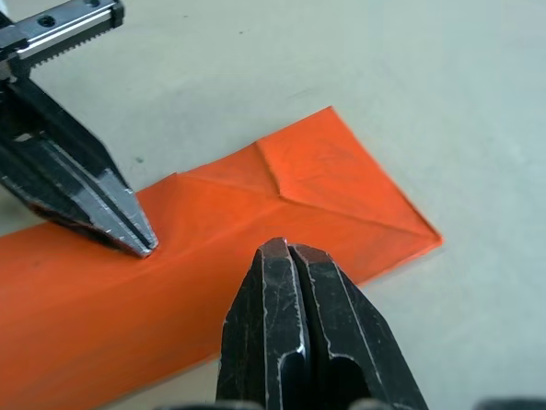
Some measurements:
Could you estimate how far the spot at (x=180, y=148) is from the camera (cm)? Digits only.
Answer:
15.2
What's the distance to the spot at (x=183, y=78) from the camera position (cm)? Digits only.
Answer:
17.8
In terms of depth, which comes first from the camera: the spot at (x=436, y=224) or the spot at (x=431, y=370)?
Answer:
spot at (x=431, y=370)
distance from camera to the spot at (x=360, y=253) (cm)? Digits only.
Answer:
11.4
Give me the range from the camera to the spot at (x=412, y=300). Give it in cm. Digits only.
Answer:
10.9
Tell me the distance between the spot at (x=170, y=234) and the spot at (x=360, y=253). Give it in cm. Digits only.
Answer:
6.3
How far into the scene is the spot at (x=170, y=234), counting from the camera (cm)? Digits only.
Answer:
12.3
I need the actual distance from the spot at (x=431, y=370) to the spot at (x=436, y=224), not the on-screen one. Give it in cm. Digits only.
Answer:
4.8
